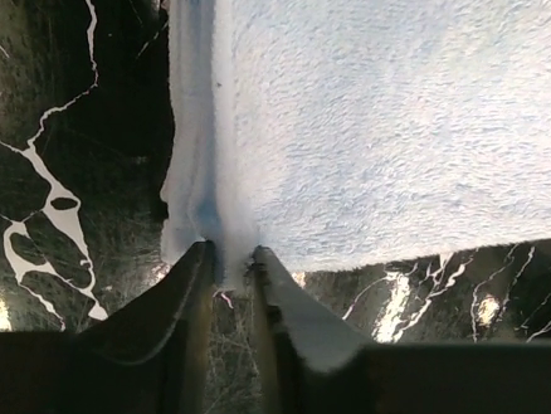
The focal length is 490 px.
Input: Is the point at [404, 267] in front of the point at [234, 288], as seen from the camera? Answer in JSON.
Output: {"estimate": false}
Input: Is the point at [430, 354] in front of the point at [345, 9], as seen from the camera? Answer in JSON.
Output: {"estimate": true}
Input: Please estimate how far the point at [443, 8] lies from the point at [345, 9]. [mm] Answer in JSON.
Output: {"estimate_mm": 29}
